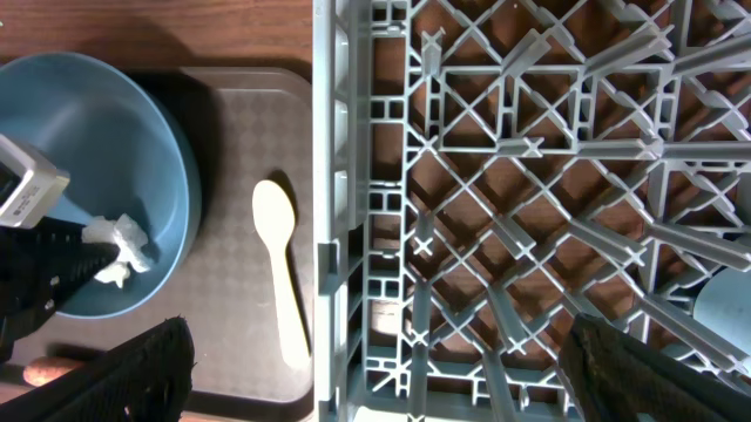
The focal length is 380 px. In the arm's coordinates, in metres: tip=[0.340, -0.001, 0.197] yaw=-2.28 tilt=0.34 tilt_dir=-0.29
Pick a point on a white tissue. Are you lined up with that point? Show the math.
White tissue: pixel (121, 232)
Where the gripper would land: (410, 226)
Gap right in the picture ≈ -0.230 m
Gap up in the picture ≈ -0.010 m
Picture right, in the arm's axes = (cos(yaw), sin(yaw)) = (cos(-2.28), sin(-2.28)) = (-0.651, -0.759)
Picture up, in the arm's axes = (-sin(yaw), cos(yaw)) = (0.759, -0.651)
Move = gap right × picture right + gap up × picture up = -0.230 × (-0.651, -0.759) + (-0.010) × (0.759, -0.651) = (0.142, 0.181) m
Goal = tip + move = (0.340, -0.001) + (0.142, 0.181) = (0.482, 0.180) m
Length of the move = √(0.142² + 0.181²) = 0.230 m
Lined up (within 0.02 m)? 0.230 ≥ 0.02, so no
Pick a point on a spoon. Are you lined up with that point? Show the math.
Spoon: pixel (272, 205)
Where the gripper would land: (410, 226)
Gap right in the picture ≈ -0.107 m
Gap up in the picture ≈ 0.013 m
Picture right, in the arm's axes = (cos(yaw), sin(yaw)) = (cos(-2.28), sin(-2.28)) = (-0.651, -0.759)
Picture up, in the arm's axes = (-sin(yaw), cos(yaw)) = (0.759, -0.651)
Move = gap right × picture right + gap up × picture up = -0.107 × (-0.651, -0.759) + 0.013 × (0.759, -0.651) = (0.080, 0.073) m
Goal = tip + move = (0.340, -0.001) + (0.080, 0.073) = (0.420, 0.072) m
Length of the move = √(0.080² + 0.073²) = 0.108 m
Lined up (within 0.02 m)? 0.108 ≥ 0.02, so no
